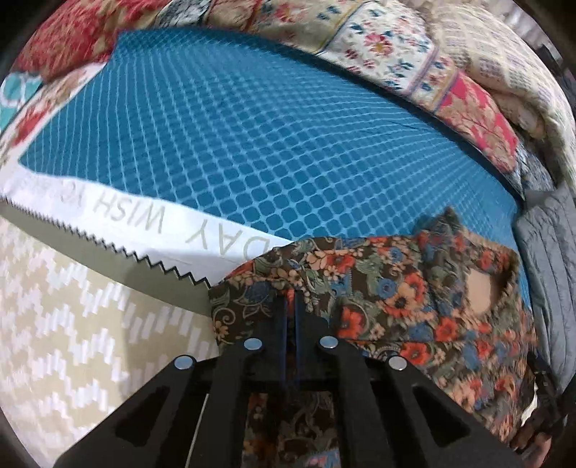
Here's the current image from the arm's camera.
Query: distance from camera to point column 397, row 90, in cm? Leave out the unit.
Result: 22.7
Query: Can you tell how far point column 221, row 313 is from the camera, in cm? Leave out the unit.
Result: 10.7
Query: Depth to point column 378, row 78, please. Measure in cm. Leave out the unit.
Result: 22.3
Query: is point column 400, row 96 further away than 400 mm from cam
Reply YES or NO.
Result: NO
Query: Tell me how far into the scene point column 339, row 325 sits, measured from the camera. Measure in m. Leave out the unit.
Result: 0.118
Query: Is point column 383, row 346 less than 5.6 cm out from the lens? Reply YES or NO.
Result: NO
